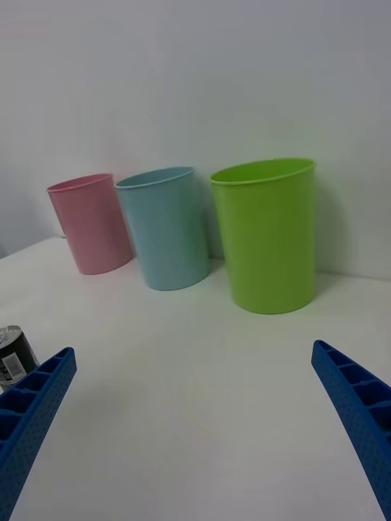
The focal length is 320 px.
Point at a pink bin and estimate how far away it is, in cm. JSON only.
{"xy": [91, 217], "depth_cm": 75.3}
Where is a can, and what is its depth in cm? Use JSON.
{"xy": [16, 356], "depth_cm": 40.8}
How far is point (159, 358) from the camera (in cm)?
47.7
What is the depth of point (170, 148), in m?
0.704
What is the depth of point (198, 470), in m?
0.314
